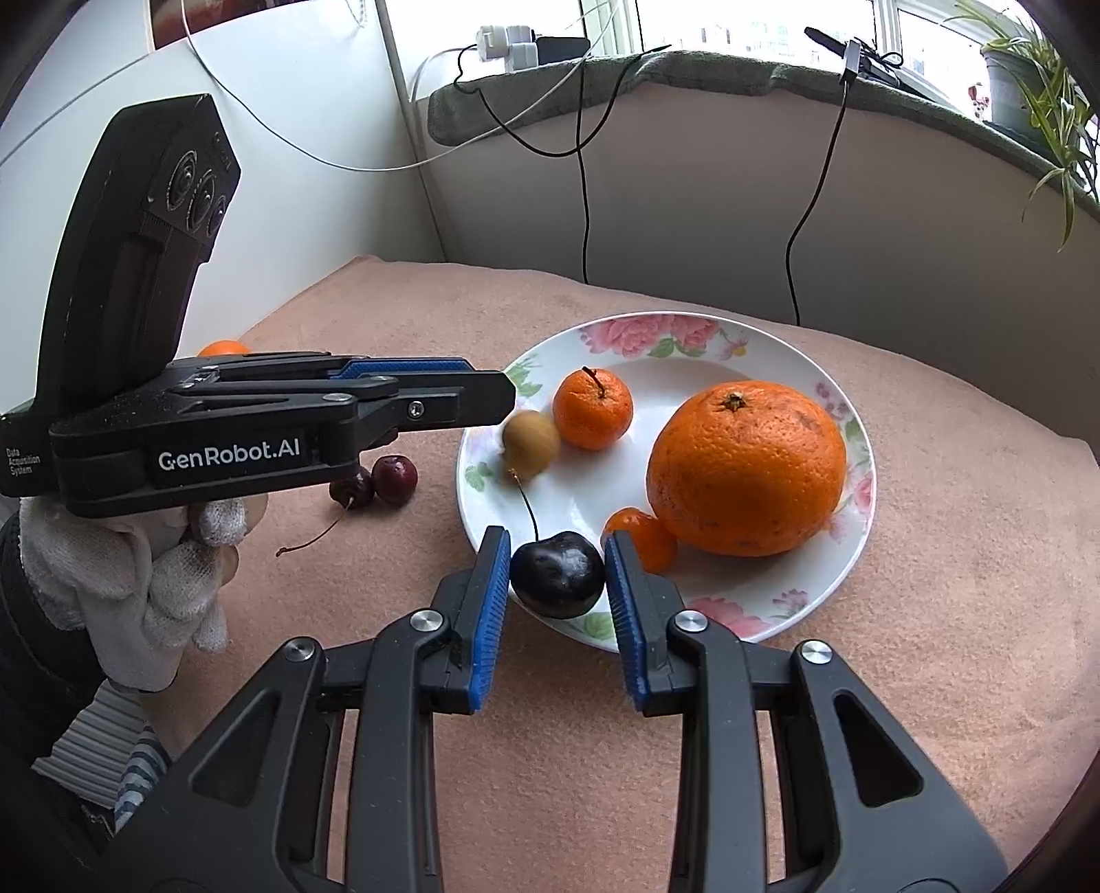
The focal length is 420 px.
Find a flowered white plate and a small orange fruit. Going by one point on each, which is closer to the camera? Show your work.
Flowered white plate: at (666, 358), depth ≈ 21.9 cm
Small orange fruit: at (593, 404), depth ≈ 18.3 cm
Depths: 18.3 < 21.9
Closer to the camera: small orange fruit
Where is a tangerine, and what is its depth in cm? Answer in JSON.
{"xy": [750, 463], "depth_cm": 11.3}
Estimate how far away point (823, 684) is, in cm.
5.4
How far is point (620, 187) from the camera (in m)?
0.376
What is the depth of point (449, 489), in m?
0.206
